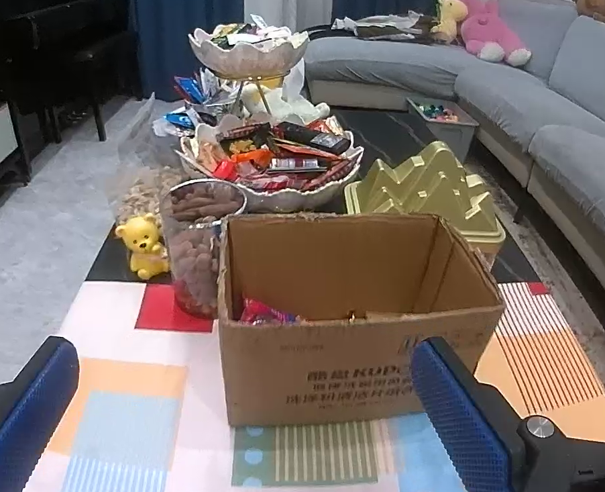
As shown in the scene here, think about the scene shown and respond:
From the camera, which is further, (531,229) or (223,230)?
(531,229)

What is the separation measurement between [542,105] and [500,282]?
46.52 inches

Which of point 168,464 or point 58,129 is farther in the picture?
point 58,129

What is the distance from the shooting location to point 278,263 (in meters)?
0.432

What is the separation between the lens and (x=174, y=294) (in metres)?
0.517

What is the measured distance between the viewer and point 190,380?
41.6 centimetres

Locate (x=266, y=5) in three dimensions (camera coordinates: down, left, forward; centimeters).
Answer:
(-149.2, 18.3, 224.7)

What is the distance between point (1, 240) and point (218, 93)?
984 millimetres

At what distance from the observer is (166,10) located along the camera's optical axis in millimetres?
2162

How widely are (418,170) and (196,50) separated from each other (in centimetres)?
37.9

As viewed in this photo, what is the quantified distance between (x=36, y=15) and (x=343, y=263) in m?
1.602

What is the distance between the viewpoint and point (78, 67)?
165.7 cm

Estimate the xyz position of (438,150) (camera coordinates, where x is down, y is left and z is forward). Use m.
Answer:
(-0.110, -0.164, 0.464)

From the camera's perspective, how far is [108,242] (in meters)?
0.595

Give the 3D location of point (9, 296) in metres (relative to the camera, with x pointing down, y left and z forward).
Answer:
(0.165, 0.867, 1.001)

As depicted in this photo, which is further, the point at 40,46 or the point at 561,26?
the point at 561,26

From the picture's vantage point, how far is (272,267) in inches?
17.12

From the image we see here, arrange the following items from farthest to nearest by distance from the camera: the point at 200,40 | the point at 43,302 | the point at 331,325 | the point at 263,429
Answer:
the point at 43,302 → the point at 200,40 → the point at 263,429 → the point at 331,325

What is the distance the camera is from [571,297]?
112.7 cm

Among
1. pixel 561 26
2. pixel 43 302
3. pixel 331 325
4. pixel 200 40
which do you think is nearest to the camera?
pixel 331 325

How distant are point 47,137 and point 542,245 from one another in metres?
2.399

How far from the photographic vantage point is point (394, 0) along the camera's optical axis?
2.339 m

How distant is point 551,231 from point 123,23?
260.5 cm
